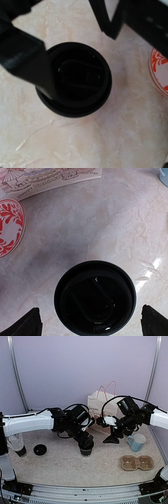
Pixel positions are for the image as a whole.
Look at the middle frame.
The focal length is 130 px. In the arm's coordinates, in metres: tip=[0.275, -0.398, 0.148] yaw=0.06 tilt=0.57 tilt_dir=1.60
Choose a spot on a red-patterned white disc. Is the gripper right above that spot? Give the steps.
Red-patterned white disc: pixel (1, 227)
Where the gripper would land: (90, 308)
Gap right in the picture ≈ -0.189 m
Gap up in the picture ≈ 0.126 m
Picture right, in the arm's axes = (cos(yaw), sin(yaw)) = (cos(0.06), sin(0.06)) = (0.998, 0.060)
Picture up, in the arm's axes = (-sin(yaw), cos(yaw)) = (-0.060, 0.998)
Move = gap right × picture right + gap up × picture up = -0.189 × (0.998, 0.060) + 0.126 × (-0.060, 0.998) = (-0.196, 0.114) m
New position = tip + move = (0.275, -0.398) + (-0.196, 0.114) = (0.079, -0.284) m
Length of the move = √((-0.196)² + 0.114²) = 0.227 m
Lined up (within 0.02 m)? 0.227 ≥ 0.02, so no
